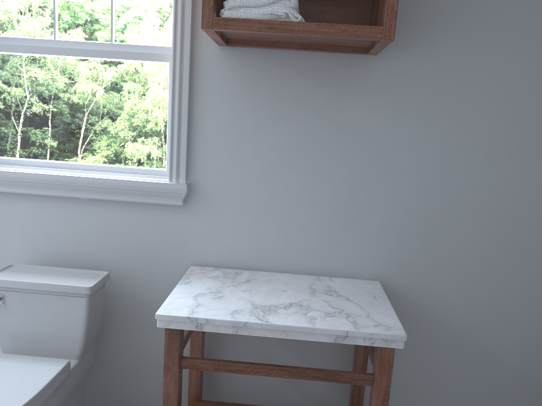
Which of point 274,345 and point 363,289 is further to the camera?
point 274,345

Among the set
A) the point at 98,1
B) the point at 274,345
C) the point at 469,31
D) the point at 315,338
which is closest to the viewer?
the point at 315,338

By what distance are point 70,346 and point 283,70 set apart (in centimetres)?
143

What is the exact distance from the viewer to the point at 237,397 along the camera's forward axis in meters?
2.19

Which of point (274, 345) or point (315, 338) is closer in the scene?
point (315, 338)

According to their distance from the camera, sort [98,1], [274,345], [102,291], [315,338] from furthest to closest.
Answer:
1. [98,1]
2. [274,345]
3. [102,291]
4. [315,338]

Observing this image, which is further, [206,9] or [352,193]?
[352,193]

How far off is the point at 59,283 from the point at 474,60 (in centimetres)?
188

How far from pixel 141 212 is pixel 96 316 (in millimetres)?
475

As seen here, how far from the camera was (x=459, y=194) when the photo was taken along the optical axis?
1.98m

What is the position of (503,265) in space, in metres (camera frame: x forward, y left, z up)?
(2.02, -1.00, -0.27)

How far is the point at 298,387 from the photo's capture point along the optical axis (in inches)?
85.2

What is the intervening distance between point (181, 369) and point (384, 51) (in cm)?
145

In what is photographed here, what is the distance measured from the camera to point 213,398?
2197 millimetres

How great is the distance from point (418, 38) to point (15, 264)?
1.95 m

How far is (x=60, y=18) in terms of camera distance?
43.5ft

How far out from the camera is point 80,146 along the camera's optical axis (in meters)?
13.4

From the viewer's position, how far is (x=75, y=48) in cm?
201

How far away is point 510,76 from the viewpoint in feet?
6.19

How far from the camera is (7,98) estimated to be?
1279 cm

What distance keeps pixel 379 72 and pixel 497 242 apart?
878mm

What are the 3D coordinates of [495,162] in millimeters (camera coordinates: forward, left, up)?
(1947, -930, 168)

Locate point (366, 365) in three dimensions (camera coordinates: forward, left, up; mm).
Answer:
(2021, -409, -701)
